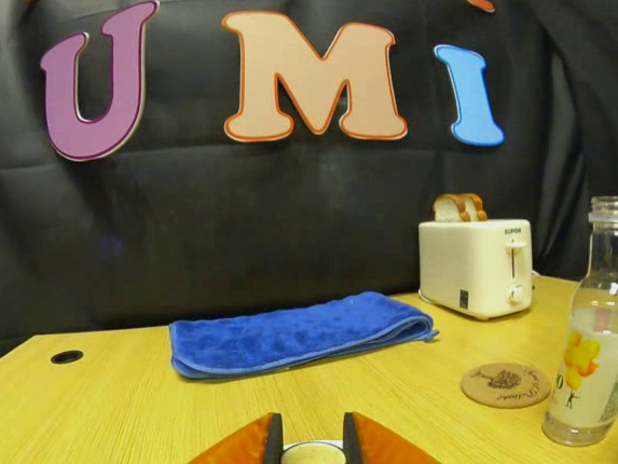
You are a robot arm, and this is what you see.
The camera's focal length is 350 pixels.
Quick one: depth of the round coaster @ (506, 384)? 241 millimetres
Ranking the white toaster @ (475, 265) and point (574, 310) by distance from the camera, which comes out farther? The white toaster @ (475, 265)
What's the straight distance from the teacup lid @ (313, 463) over to the blue towel @ (299, 332)? 315 millimetres
Compare the depth of the teacup lid @ (313, 463) and the blue towel @ (299, 332); which is closer to the camera? The teacup lid
Depth of point (268, 68) from the viewer? 550 millimetres
